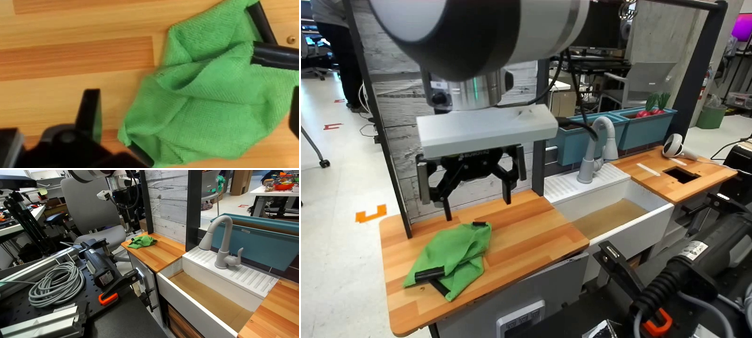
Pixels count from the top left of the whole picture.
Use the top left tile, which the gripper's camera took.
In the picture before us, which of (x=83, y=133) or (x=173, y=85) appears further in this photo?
(x=173, y=85)

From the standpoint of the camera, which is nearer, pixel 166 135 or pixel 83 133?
pixel 83 133

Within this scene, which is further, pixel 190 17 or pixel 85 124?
pixel 190 17

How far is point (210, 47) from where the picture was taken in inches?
12.47

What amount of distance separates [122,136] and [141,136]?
2.2 cm

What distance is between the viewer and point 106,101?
34.6 centimetres

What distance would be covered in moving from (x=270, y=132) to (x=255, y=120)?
0.065 feet

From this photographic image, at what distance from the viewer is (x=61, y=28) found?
1.031 ft

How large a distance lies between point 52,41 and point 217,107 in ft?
0.532

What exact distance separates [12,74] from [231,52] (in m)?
0.203

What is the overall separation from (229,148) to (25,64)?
0.673ft

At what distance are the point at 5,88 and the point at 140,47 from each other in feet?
0.448

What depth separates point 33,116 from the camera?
0.350 meters

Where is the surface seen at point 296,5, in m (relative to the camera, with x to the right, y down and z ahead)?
(0.131, -0.071, 0.315)

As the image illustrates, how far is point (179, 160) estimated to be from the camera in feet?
1.105

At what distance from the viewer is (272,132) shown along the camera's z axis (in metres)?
0.351

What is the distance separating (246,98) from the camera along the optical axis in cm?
32.6

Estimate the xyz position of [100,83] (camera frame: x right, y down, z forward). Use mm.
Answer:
(-47, -1, 338)

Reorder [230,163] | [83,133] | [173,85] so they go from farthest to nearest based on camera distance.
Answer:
[230,163] > [173,85] > [83,133]

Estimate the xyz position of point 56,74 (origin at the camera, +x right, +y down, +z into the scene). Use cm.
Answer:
(-8.9, -0.9, 33.3)

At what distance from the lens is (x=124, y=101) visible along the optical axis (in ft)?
1.133

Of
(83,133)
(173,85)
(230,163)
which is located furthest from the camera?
(230,163)

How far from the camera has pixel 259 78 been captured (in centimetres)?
32.2
